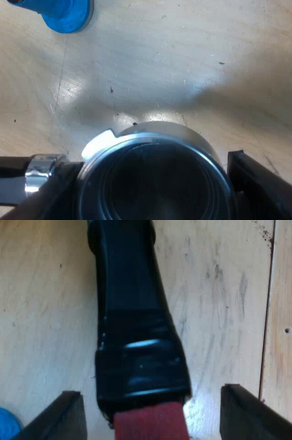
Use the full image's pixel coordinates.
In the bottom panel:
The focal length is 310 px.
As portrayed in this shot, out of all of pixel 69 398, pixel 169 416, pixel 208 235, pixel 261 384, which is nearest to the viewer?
pixel 169 416

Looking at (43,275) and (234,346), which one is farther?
(43,275)

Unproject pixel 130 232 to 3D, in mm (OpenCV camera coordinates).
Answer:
(-6, -35, 114)

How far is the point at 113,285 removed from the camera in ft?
0.337

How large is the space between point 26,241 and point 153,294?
22.1 centimetres

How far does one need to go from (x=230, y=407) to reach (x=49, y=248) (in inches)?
9.03

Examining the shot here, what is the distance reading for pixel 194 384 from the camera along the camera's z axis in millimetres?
235

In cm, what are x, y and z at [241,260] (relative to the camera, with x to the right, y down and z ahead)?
(8.1, -5.9, 27.2)

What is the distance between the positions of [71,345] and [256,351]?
0.473 ft

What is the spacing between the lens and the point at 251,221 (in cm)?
28.5

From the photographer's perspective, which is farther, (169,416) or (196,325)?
(196,325)

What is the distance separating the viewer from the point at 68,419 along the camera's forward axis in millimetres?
100

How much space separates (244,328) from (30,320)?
0.566 ft

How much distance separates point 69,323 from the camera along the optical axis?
0.254 metres

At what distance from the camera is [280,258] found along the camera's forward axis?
0.271 m

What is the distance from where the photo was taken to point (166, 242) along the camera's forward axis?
0.916 ft

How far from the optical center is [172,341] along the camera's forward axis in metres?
0.091
